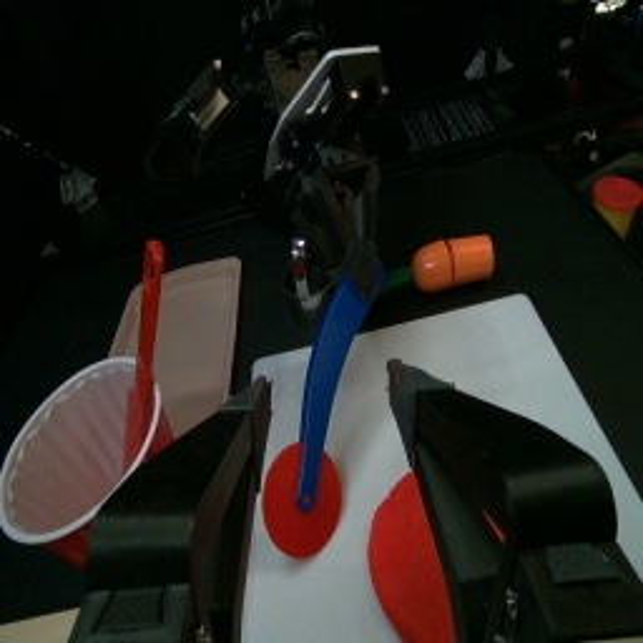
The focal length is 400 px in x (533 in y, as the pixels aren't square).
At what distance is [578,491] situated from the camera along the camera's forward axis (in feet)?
0.24

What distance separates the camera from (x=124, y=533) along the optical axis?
70 mm

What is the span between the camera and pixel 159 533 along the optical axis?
0.07 metres

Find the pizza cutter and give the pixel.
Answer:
(332, 352)

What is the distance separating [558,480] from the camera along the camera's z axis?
0.07 meters

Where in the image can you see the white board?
(491, 378)

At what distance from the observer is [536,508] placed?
0.235 ft

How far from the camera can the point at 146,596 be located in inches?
2.71
